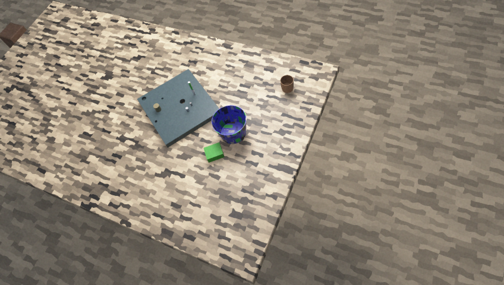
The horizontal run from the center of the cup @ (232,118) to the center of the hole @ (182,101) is 0.183 m.
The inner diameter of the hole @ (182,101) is 0.017 m.
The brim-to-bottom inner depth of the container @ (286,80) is 0.032 m.
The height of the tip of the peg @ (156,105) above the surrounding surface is 0.020 m.
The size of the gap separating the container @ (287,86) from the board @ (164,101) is 0.181 m.
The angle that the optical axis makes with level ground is 60 degrees.
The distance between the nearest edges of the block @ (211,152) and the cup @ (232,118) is 0.012 m.
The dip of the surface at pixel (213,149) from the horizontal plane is 0 degrees.
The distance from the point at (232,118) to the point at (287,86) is 0.177 m.
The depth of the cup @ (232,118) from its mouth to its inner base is 0.063 m.
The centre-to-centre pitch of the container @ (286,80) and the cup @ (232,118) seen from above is 0.203 m.
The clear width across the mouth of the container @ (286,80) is 0.034 m.
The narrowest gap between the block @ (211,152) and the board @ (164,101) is 0.074 m.
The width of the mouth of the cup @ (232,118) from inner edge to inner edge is 0.088 m.
